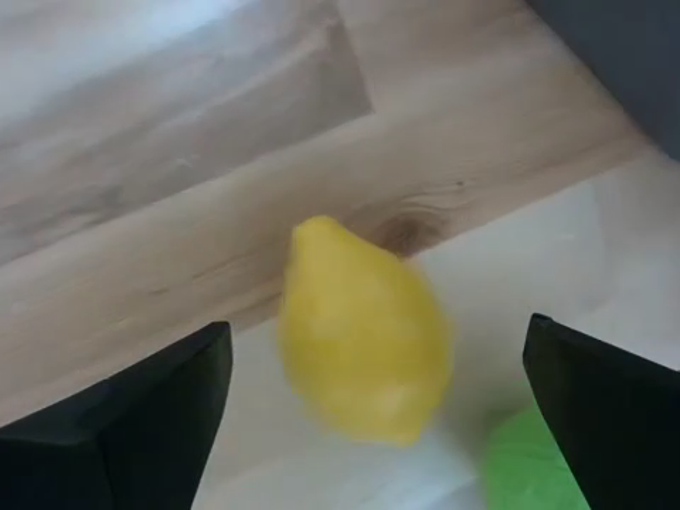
Q: What distance is pixel (478, 153) from the camera at? [inches]
A: Depth: 5.4 inches.
Q: How far does the camera sit from pixel (118, 318)? [inches]
A: 5.0 inches, roughly.
Q: Work out whether the yellow lemon located at (363, 347) or pixel (152, 361) is the more distant one.
A: The farther one is the yellow lemon located at (363, 347).
Q: Distance of pixel (573, 98) from the lens? [inches]
A: Maybe 5.5 inches.
Q: Estimate the camera's range to pixel (259, 367). [inches]
A: It's 5.5 inches away.
Q: Please estimate how far the yellow lemon located at (363, 347) lies from pixel (152, 361). [inches]
A: It's about 1.8 inches.
Q: Pixel (240, 99) is how far from the camera? [inches]
A: Around 4.8 inches.
Q: Estimate the camera's range to pixel (163, 257). [inches]
A: Looks like 5.0 inches.
